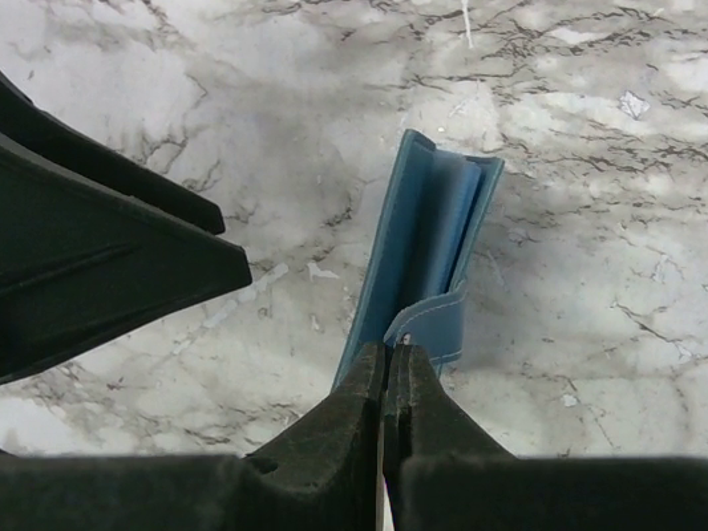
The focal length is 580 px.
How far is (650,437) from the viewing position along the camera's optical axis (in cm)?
22.1

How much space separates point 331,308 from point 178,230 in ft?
0.379

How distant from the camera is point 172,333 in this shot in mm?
331

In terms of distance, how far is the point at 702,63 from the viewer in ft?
0.671

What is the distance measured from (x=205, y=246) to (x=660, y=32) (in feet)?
0.607

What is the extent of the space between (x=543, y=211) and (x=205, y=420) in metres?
0.214

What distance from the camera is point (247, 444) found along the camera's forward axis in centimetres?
31.4

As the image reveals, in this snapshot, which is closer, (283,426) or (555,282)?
(555,282)

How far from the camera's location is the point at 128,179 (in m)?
0.234

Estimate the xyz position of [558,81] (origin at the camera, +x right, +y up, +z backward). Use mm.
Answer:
(83, 75, -229)

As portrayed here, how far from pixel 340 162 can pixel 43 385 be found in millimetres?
249

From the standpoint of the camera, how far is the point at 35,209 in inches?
6.49

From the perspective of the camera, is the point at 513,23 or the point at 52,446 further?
the point at 52,446

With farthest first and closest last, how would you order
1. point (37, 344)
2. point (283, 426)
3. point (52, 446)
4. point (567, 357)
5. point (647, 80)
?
1. point (52, 446)
2. point (283, 426)
3. point (567, 357)
4. point (647, 80)
5. point (37, 344)

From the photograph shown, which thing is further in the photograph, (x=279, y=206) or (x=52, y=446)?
(x=52, y=446)

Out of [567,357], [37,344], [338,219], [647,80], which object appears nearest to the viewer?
[37,344]

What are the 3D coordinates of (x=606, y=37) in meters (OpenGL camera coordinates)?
(0.100, 0.090, -0.219)

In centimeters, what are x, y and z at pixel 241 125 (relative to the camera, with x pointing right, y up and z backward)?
(-5.6, 7.0, -30.0)

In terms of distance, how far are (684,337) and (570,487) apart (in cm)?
21.8

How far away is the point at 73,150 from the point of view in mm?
225

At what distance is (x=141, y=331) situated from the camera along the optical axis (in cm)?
34.1

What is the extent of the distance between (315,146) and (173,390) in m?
0.161

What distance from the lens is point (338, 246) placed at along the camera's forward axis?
28.0cm
